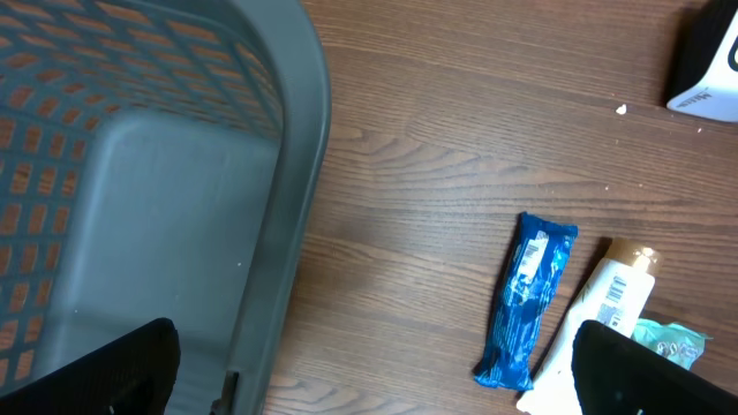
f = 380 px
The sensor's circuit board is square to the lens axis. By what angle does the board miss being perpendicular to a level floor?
89 deg

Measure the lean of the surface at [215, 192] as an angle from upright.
90 deg

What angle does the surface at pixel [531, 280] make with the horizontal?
9 deg

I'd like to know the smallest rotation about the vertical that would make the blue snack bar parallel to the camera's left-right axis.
72 deg

